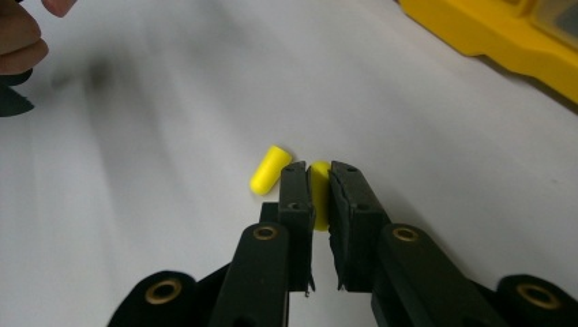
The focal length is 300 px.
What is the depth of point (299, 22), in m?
0.199
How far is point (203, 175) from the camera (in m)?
0.166
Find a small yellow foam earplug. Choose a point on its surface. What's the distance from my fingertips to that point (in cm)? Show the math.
Where the fingertips would meet: at (312, 180), depth ≈ 11.2 cm
Small yellow foam earplug: at (277, 158), depth ≈ 14.3 cm
Ahead = object depth - fingertip depth = 14.3 - 11.2 = 3.1 cm
Right of the fingertips ≈ -1.4 cm
Down from the fingertips ≈ -0.9 cm
Straight-line distance = √(ahead² + right² + down²) = √(3.1² + (-1.4)² + (-0.9)²) = 3.5 cm
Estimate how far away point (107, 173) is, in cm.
18.6
